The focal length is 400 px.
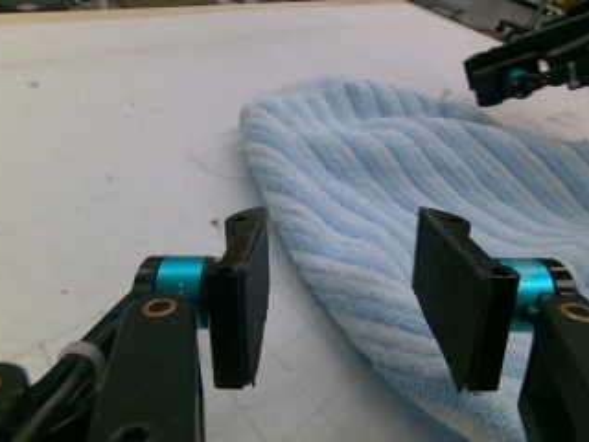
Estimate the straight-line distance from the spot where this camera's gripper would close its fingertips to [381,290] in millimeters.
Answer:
42

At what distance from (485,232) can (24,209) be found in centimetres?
21.7

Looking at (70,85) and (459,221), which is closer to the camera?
(459,221)

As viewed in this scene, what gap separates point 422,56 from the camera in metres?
0.416

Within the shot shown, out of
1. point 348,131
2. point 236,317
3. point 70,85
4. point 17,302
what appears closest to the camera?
point 236,317

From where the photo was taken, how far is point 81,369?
0.204 feet

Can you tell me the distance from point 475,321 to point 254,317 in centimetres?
4.3

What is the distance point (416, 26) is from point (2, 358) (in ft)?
1.732

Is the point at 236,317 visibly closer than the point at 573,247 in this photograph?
Yes

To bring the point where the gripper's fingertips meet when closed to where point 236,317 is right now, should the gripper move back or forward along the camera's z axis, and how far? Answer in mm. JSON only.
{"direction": "back", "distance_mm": 37}

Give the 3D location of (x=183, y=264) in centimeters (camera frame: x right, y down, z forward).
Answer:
(-2.2, 0.9, 8.1)

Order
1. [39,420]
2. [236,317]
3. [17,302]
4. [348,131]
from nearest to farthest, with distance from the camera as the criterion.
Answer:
[39,420] → [236,317] → [17,302] → [348,131]

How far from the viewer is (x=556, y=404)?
0.066 m

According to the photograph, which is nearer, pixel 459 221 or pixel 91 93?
pixel 459 221

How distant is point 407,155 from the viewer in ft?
0.730

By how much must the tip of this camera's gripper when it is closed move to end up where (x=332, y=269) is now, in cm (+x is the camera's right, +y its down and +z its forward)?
(0.3, 1.2, 4.6)

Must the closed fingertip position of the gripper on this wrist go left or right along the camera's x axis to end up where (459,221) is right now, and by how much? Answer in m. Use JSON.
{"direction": "right", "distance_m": 0.027}

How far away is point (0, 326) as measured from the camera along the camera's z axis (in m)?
0.133

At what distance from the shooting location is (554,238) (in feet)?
0.681

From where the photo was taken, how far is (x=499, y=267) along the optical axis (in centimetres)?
7.3

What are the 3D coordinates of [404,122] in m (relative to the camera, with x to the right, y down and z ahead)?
(0.066, -0.060, 0.240)

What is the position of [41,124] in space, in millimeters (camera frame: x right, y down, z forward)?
(-135, -52, 215)

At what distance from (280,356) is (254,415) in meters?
0.022

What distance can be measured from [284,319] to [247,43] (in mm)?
279

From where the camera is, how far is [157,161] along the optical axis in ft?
0.688

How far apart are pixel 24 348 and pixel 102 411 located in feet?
0.339

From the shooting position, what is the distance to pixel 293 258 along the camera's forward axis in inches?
6.74
